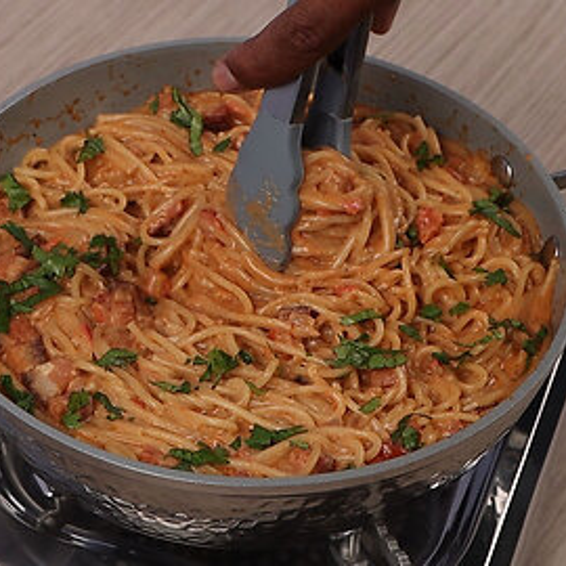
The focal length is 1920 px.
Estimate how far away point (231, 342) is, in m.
0.755
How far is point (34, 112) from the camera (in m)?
0.809
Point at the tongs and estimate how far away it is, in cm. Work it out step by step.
Position in the image: (286, 143)
Opposite edges: (248, 237), (367, 19)
Size in the image = sqrt((367 - 248)**2 + (237 - 19)**2) = 248 px
True size ~ 9.8 cm
Depth = focal length * true size / size in the image = 1920 * 9.8 / 248 = 75.9 cm
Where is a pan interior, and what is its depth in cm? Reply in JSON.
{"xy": [193, 72], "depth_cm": 84.1}
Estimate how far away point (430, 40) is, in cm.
102.9
